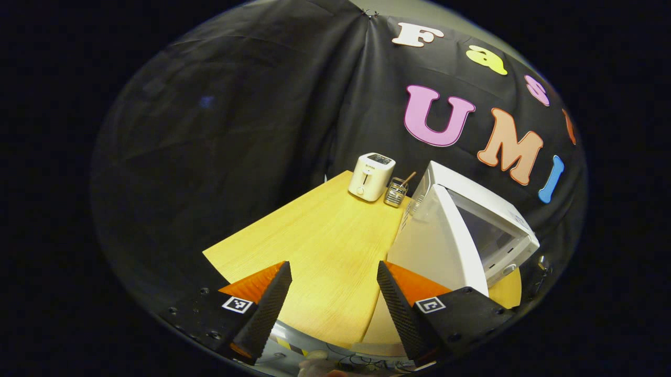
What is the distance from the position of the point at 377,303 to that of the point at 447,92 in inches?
35.64

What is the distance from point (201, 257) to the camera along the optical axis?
1.298ft

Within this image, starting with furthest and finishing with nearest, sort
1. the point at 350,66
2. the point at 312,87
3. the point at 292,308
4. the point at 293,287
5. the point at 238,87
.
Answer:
the point at 350,66
the point at 312,87
the point at 238,87
the point at 293,287
the point at 292,308

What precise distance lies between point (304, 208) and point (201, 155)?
0.351 m

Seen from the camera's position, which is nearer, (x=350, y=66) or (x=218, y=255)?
(x=218, y=255)

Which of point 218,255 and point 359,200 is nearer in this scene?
point 218,255

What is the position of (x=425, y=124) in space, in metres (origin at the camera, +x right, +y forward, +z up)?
(0.409, 0.624, 0.348)

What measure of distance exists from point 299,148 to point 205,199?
43.9cm

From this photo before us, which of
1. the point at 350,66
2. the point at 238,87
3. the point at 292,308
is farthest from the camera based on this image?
the point at 350,66

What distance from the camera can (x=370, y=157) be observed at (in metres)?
0.646

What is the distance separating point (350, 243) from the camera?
41.7 centimetres

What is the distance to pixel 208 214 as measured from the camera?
0.398m

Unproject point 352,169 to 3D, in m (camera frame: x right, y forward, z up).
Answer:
(0.089, 0.879, 0.132)

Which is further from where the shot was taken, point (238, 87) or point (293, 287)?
point (238, 87)

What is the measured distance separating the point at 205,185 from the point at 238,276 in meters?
0.291

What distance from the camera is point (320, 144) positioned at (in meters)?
0.798

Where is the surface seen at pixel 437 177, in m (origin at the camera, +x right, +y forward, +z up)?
(0.230, 0.324, 0.036)

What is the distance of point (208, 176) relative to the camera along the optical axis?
1.190ft

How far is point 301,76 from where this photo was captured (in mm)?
454

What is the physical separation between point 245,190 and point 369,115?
0.673 meters

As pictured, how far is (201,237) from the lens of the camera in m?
0.387

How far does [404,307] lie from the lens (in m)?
0.066

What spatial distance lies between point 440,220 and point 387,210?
16.07 inches
